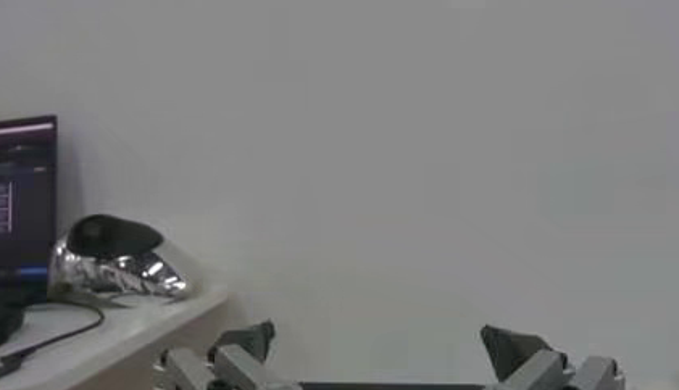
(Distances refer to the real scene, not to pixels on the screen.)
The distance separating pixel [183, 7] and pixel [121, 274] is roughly 36.4cm.
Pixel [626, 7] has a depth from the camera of 59.3cm.
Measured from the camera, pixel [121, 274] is 67.3cm away.
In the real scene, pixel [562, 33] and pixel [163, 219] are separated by 57.0cm, point to point.
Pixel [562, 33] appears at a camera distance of 61.2cm.
